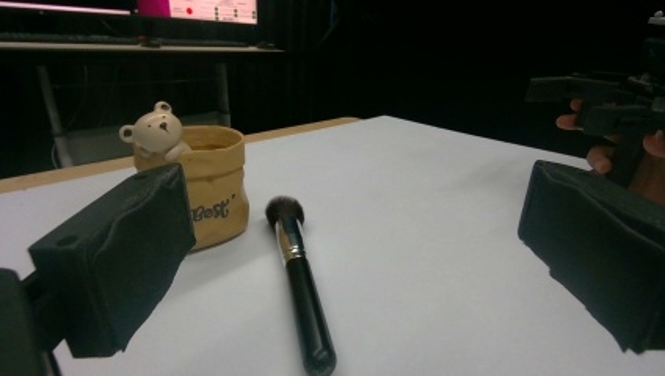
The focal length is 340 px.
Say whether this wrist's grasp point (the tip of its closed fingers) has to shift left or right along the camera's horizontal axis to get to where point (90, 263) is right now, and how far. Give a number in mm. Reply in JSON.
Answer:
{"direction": "left", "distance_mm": 47}

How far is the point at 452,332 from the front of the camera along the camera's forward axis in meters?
0.20

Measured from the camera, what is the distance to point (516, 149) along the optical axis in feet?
1.84

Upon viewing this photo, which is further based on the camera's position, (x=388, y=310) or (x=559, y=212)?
(x=388, y=310)

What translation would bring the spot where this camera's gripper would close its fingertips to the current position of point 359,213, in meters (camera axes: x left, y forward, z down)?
(-0.016, 0.211, 0.022)

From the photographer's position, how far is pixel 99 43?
1246 millimetres

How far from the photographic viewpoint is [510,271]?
0.25m

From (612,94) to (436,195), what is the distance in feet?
0.64

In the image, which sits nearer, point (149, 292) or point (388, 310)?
point (149, 292)

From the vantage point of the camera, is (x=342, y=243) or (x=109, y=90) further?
(x=109, y=90)

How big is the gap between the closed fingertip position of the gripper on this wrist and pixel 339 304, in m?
0.12

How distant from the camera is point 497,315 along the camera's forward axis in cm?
21.0

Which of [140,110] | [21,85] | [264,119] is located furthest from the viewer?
[264,119]

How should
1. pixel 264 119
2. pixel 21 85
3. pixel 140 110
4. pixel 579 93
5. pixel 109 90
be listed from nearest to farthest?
pixel 579 93 < pixel 21 85 < pixel 109 90 < pixel 140 110 < pixel 264 119

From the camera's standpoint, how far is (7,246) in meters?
0.24

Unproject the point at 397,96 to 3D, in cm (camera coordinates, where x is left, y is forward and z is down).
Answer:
(-26.0, 136.3, -36.9)

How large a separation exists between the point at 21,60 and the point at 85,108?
0.82 meters

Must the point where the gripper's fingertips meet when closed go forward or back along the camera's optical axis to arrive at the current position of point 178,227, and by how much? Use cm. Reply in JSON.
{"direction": "back", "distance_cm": 3.5}

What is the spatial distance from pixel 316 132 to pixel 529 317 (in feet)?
1.45

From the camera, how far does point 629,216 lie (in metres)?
0.06

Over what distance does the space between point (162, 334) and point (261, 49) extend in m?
1.55

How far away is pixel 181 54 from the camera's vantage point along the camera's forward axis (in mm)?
1142

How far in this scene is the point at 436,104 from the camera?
121.4 centimetres

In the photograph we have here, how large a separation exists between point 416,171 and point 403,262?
208mm

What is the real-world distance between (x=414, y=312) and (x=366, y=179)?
214 mm

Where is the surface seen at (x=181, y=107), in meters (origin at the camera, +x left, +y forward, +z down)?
(0.854, 1.911, -0.457)

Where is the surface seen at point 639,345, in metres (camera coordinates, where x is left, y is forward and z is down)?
(-0.056, 0.062, 0.029)
